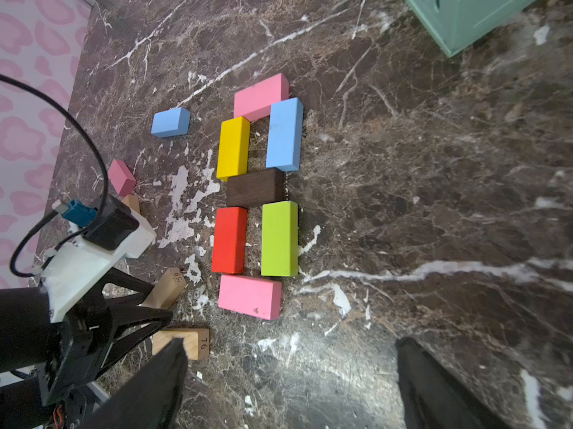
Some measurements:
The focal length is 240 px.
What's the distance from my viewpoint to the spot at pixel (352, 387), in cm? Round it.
~17 cm.
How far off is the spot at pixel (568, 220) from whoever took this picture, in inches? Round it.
~5 in.
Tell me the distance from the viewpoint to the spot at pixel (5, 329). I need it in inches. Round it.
~7 in.
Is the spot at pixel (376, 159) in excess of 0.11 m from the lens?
Yes.
